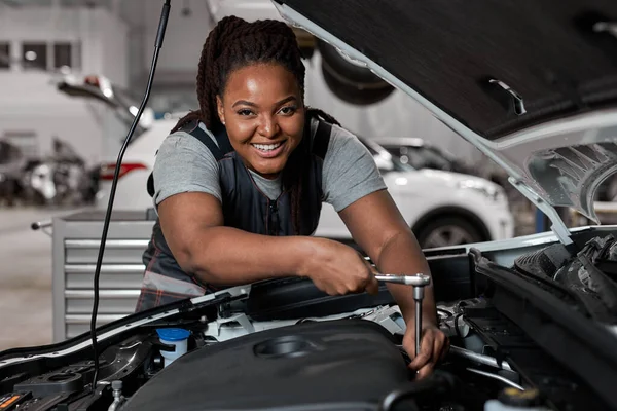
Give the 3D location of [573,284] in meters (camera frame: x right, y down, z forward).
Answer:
(0.46, 0.14, 1.23)

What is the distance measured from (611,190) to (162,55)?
11739 millimetres

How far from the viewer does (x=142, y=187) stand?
4656 mm

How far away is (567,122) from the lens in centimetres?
104

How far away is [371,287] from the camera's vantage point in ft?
3.62

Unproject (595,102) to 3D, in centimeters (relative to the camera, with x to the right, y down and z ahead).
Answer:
(38, -14, 94)

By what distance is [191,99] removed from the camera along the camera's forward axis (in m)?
17.8

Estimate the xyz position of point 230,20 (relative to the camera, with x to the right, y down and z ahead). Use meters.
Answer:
(-0.17, -0.41, 1.56)

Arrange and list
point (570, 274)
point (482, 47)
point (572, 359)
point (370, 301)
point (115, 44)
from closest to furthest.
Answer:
point (572, 359) → point (482, 47) → point (570, 274) → point (370, 301) → point (115, 44)

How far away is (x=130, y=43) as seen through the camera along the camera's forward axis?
56.6 ft

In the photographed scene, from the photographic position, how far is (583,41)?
0.84 metres

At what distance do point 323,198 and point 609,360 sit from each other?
1.03m

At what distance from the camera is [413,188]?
17.7 feet

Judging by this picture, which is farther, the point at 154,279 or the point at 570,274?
the point at 154,279

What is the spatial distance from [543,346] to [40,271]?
607 centimetres

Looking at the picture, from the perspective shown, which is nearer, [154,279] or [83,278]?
[154,279]

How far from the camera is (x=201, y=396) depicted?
3.06 ft

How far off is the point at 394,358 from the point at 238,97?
24.6 inches

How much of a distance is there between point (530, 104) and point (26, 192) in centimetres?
1363

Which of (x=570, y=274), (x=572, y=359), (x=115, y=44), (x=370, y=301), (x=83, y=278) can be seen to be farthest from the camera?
(x=115, y=44)

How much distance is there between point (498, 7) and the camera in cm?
88

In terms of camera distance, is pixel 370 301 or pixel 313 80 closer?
pixel 370 301

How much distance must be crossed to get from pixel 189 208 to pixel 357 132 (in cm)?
709
